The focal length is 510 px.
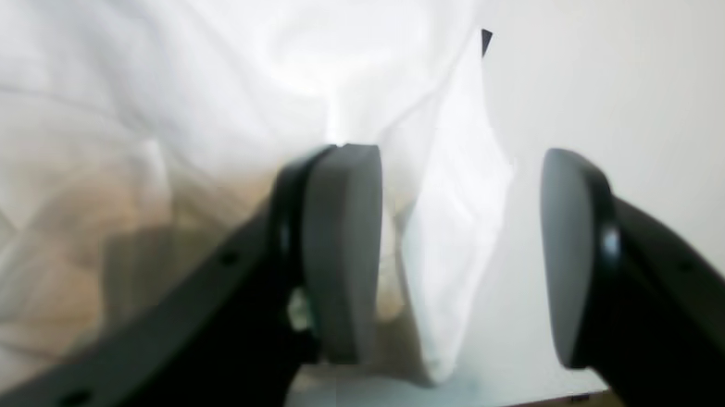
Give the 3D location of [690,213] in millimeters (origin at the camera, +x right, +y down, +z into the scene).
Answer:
(173, 5, 242)

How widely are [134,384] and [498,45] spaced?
18.1cm

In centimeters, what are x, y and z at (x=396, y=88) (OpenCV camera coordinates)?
(1.4, -4.3, 19.5)

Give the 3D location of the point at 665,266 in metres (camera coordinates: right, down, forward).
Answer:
(0.046, 0.010, 0.070)

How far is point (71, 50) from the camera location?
17.1 cm

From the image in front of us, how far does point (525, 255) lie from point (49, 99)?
182mm

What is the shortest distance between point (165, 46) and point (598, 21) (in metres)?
0.168

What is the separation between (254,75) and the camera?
0.183m

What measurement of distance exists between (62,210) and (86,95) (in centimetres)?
3.7

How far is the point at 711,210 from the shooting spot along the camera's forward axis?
24.6 centimetres

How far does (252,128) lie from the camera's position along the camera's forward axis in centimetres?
18.5

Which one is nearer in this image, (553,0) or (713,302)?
(713,302)

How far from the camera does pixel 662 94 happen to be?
0.223 m

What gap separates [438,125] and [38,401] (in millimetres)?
164

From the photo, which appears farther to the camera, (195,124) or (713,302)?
(195,124)

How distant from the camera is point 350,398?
0.216 metres

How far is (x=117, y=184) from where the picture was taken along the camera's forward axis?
0.180m

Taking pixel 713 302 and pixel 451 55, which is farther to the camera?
pixel 451 55

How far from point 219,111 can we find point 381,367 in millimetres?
119

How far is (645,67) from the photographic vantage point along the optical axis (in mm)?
218

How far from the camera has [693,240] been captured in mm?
247
